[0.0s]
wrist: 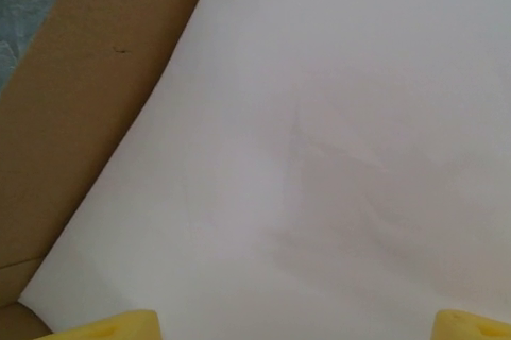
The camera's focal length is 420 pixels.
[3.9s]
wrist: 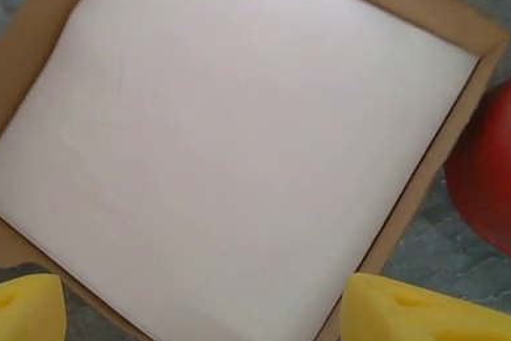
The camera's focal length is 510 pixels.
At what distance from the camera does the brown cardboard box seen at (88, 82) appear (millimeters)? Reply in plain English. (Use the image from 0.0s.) Roughly 108 millimetres.
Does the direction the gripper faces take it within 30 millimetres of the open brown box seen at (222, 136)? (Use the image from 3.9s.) nope
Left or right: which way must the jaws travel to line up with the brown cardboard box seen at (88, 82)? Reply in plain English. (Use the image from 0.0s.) I'd say left.
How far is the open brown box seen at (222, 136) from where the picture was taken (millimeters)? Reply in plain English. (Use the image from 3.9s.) 268 millimetres.
